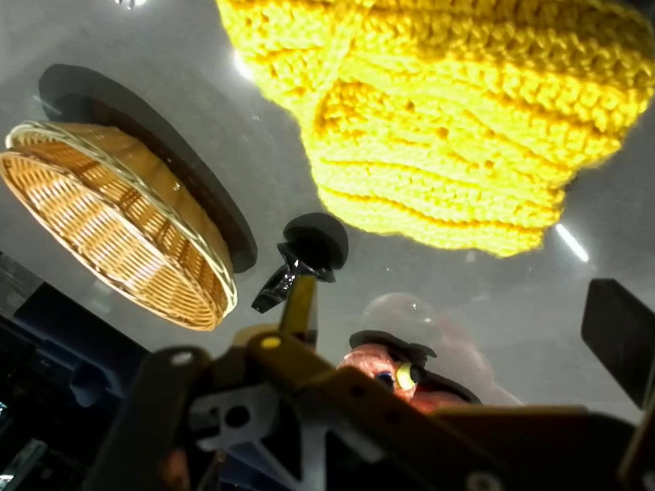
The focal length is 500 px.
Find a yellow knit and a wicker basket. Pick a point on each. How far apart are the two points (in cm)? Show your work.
Yellow knit: at (460, 99), depth ≈ 20.3 cm
Wicker basket: at (97, 188), depth ≈ 34.9 cm
Difference across the image ≈ 22.5 cm
Depth difference = 34.9 - 20.3 = 14.6 cm
Straight-line distance = sqrt(difference across the image^2 + depth difference^2) = sqrt(22.5^2 + 14.6^2) = 26.8 cm
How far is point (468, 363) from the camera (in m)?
0.482
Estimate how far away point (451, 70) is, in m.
0.191
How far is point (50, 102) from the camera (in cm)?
42.6
